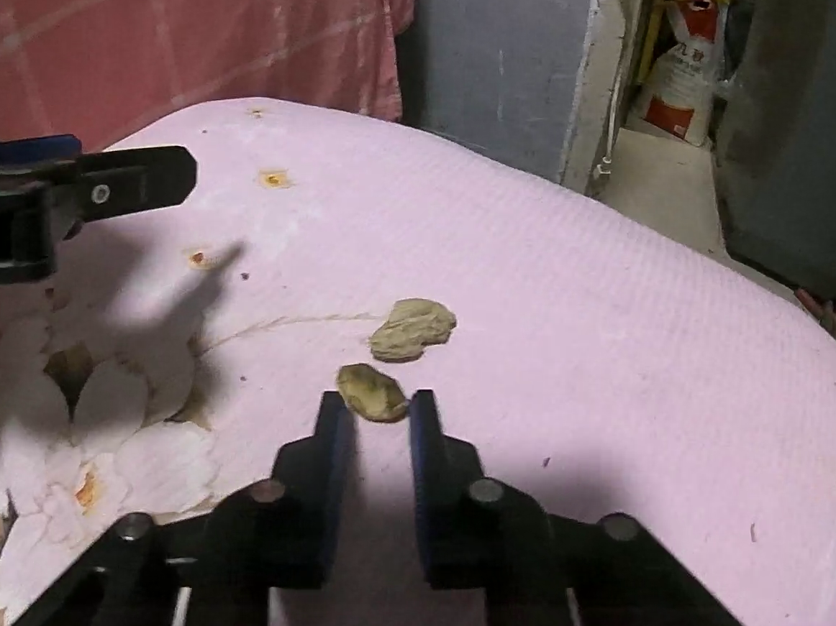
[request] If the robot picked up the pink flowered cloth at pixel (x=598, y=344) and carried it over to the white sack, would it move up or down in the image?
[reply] Up.
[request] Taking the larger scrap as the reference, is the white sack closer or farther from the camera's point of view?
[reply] Farther.
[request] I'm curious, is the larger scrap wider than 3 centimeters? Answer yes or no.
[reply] No.
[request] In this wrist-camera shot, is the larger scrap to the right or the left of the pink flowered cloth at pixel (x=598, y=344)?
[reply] Left.
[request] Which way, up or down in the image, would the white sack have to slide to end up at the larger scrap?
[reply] Down.
